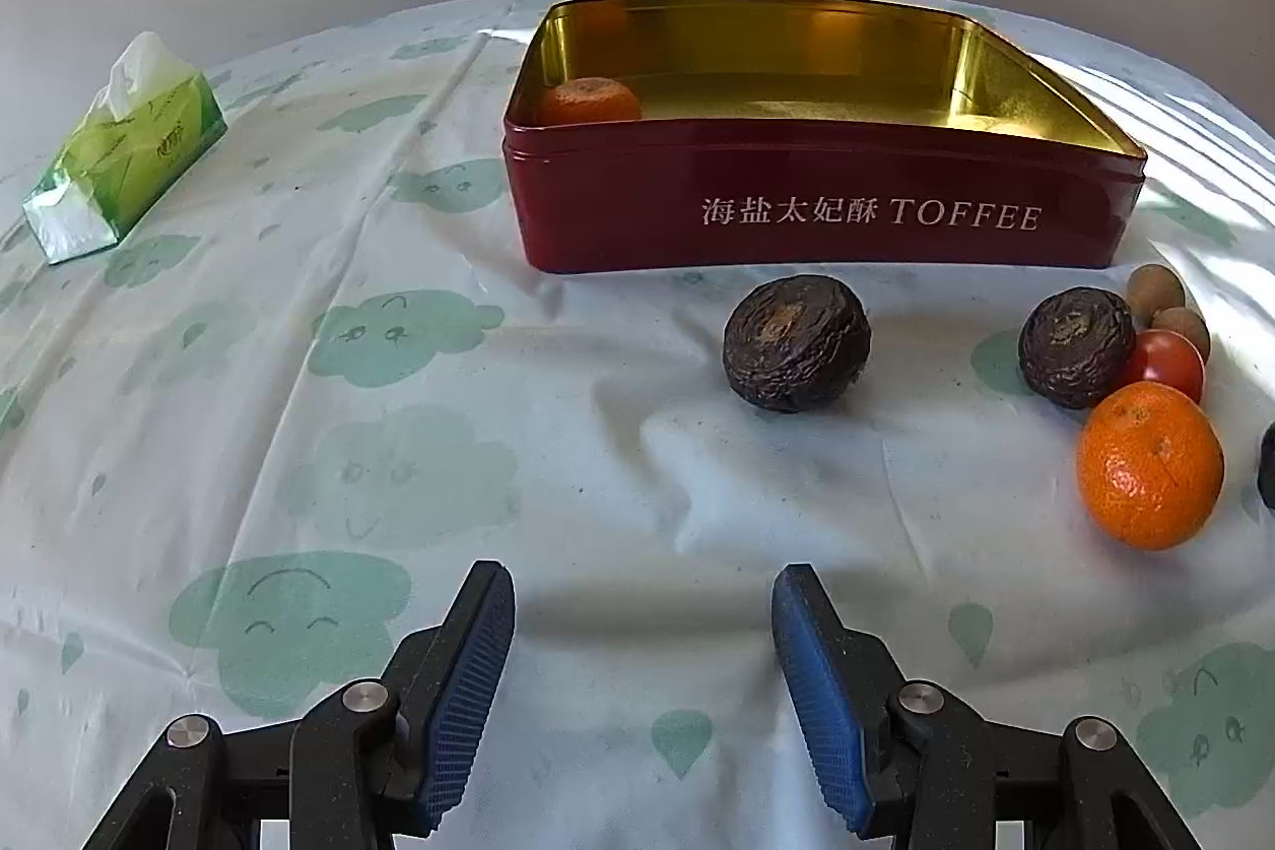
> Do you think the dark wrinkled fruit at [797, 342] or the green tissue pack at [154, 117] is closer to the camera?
the dark wrinkled fruit
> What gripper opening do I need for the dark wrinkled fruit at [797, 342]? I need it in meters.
about 0.037 meters
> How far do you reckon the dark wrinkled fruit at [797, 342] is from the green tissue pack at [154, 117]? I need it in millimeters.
about 403 millimeters
